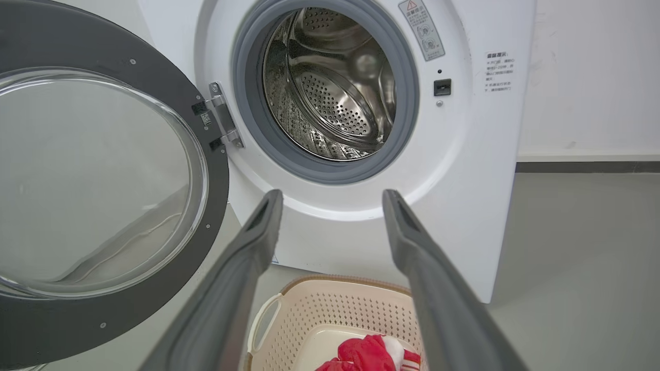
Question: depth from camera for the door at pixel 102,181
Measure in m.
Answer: 0.392 metres

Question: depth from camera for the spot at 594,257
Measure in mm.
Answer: 579 millimetres

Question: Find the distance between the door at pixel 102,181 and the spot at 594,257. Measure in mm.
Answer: 1033 millimetres

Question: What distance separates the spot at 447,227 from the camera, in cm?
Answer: 45.8 centimetres

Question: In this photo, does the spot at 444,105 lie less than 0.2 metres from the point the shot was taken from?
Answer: Nope

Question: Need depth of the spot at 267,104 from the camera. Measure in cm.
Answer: 56.1 centimetres

